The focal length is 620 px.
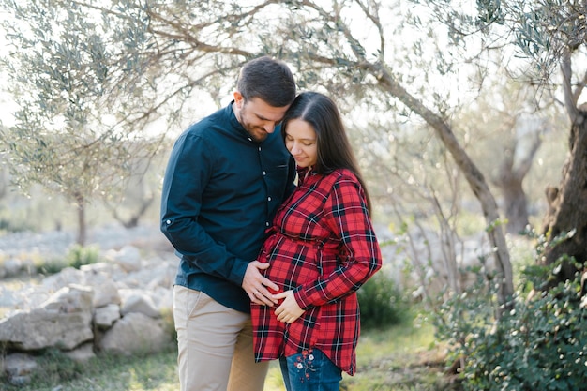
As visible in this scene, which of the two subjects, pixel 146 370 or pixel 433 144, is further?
pixel 433 144

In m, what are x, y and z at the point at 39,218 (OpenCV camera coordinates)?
(-8.22, 0.76, 20.11)

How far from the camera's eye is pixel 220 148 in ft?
8.86

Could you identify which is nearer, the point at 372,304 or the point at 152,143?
the point at 152,143

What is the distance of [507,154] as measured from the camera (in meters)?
12.0

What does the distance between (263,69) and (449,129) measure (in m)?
1.95

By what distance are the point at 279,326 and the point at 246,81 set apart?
1065 millimetres

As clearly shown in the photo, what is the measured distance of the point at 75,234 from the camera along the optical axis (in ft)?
61.3

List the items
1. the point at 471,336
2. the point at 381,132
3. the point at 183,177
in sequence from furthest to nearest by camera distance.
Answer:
the point at 381,132, the point at 471,336, the point at 183,177

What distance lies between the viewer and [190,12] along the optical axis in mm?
3742

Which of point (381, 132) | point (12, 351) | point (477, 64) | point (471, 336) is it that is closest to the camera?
point (477, 64)

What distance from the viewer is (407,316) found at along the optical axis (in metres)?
7.10

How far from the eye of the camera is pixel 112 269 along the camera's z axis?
9.63 m

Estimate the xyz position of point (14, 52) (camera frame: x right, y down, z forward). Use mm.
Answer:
(-1569, -802, 3490)

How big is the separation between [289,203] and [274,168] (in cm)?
24

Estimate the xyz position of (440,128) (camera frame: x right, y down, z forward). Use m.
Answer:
(0.97, -0.44, 4.09)

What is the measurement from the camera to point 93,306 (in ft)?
18.7

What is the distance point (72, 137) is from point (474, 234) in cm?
1057

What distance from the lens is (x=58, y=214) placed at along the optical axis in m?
20.1

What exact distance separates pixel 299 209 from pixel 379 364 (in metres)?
3.14

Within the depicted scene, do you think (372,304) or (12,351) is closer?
(12,351)

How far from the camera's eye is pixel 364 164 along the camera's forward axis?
6.56m

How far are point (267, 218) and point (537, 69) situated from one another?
135 centimetres
